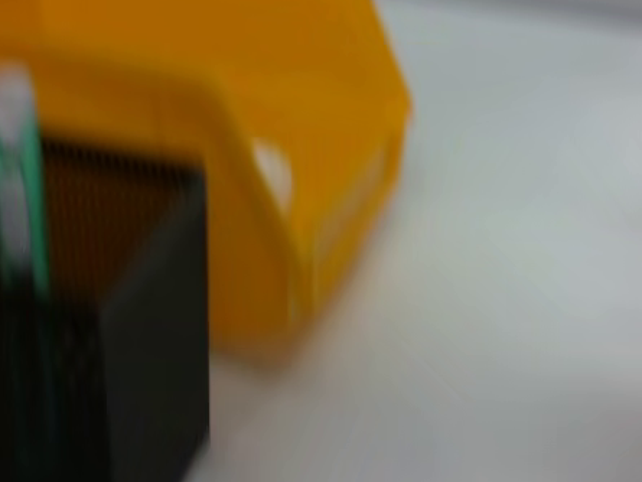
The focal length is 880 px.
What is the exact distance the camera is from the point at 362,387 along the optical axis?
1.052ft

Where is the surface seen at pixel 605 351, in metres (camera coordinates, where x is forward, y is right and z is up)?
(0.346, 0.108, -0.042)

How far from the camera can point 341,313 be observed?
35.3cm

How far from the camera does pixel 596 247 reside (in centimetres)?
40.2

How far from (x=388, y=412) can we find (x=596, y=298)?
4.51 inches

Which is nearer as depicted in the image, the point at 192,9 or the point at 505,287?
the point at 505,287

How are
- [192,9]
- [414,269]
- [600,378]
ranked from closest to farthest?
[600,378] → [414,269] → [192,9]

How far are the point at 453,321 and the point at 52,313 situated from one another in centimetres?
18.0

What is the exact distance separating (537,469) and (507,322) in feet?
0.239

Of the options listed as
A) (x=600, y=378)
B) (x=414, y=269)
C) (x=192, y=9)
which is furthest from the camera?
(x=192, y=9)

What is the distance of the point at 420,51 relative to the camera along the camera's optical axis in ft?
1.861

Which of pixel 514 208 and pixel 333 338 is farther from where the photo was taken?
pixel 514 208

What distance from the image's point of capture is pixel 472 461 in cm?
29.7

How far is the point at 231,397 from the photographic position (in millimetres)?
312

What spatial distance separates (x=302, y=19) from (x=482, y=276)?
0.146m

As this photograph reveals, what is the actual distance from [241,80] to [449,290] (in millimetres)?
152

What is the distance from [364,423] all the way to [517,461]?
0.051m

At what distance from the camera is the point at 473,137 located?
478 millimetres

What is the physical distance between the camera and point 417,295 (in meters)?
0.365

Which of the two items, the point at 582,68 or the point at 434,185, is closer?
the point at 434,185

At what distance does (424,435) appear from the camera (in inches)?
12.00

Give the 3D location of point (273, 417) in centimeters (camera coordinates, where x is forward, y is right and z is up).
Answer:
(30.6, -1.7, -6.1)

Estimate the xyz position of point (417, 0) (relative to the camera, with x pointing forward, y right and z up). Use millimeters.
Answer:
(639, 70, 175)
